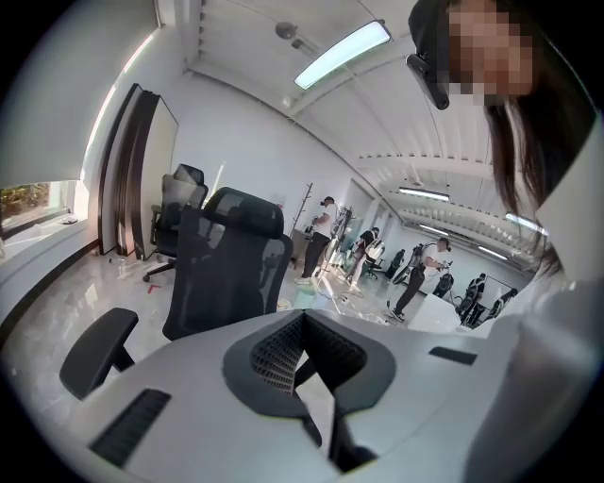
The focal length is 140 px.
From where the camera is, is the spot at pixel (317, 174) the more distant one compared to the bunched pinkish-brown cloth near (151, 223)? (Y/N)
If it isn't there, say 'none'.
none

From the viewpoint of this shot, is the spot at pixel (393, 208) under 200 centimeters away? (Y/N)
N.

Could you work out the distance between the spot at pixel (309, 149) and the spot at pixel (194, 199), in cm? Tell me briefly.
Estimated: 232 centimeters.

